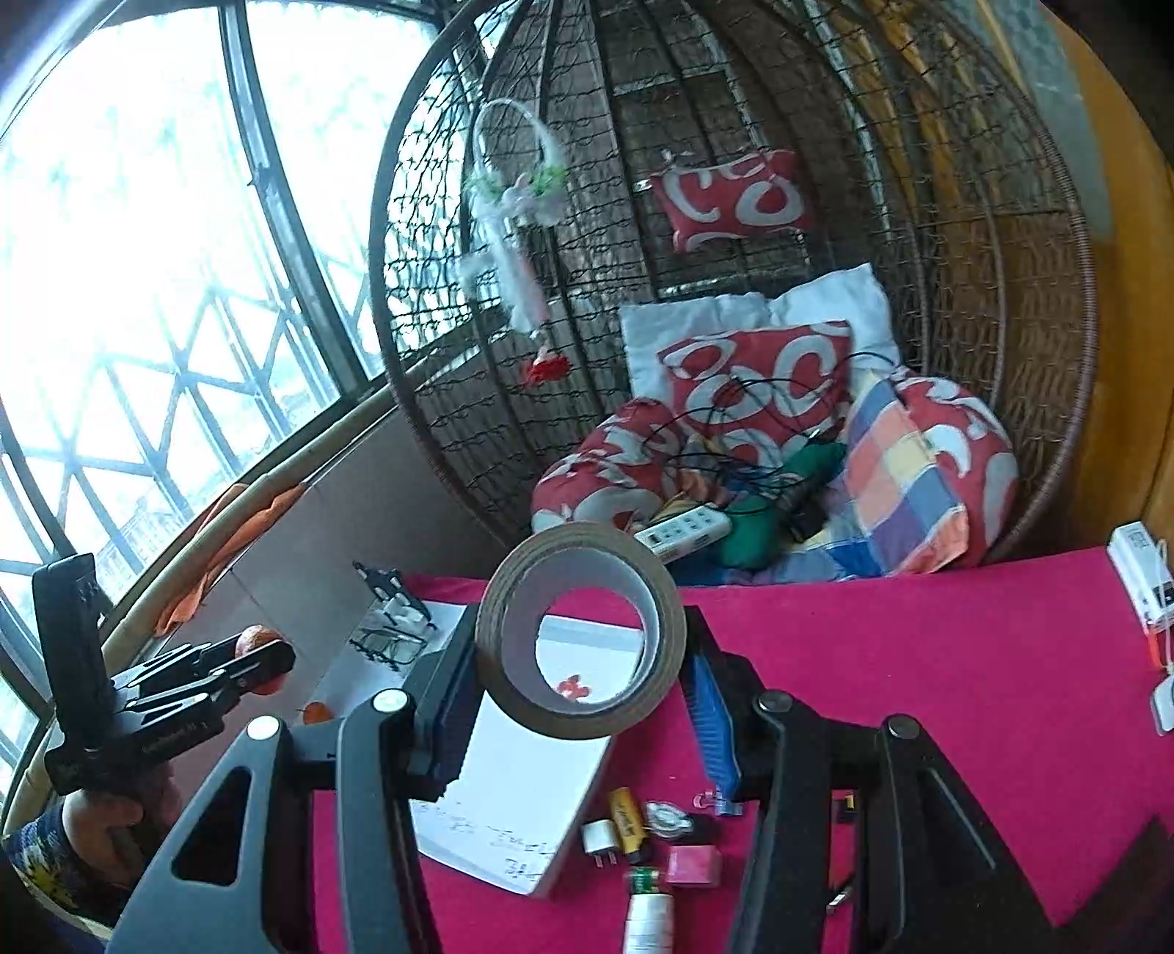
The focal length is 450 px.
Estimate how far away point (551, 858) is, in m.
0.270
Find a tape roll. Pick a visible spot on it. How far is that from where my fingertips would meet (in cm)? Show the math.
Where the fingertips would meet: pixel (588, 618), depth ~ 12.9 cm
Tape roll: pixel (564, 558), depth ~ 11.3 cm
Ahead = object depth - fingertip depth = 11.3 - 12.9 = -1.6 cm
Right of the fingertips ~ -0.6 cm
Down from the fingertips ~ -2.0 cm
Straight-line distance = sqrt(ahead**2 + right**2 + down**2) = sqrt((-1.6)**2 + (-0.6)**2 + (-2.0)**2) = 2.6 cm
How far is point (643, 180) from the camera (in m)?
0.739
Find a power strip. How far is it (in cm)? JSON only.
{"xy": [695, 528], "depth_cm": 55.8}
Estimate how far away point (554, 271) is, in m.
0.828
